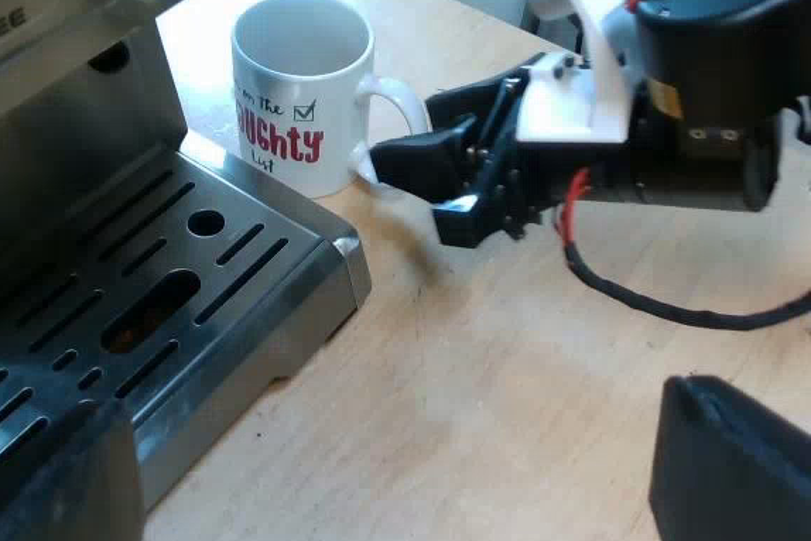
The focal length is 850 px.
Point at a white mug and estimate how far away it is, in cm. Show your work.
Location: (307, 84)
Endpoints: (250, 10), (364, 177)
Size in the image = √((364 - 250)² + (177 - 10)²) = 202 px
True size ≈ 11.9 cm
Distance from the camera = focal length × true size / size in the image = 850 × 11.9 / 202 = 50.1 cm
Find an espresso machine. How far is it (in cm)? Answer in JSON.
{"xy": [115, 286], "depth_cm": 40.5}
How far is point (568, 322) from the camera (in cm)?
47.9
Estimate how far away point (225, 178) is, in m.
0.46
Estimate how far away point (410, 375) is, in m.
0.45
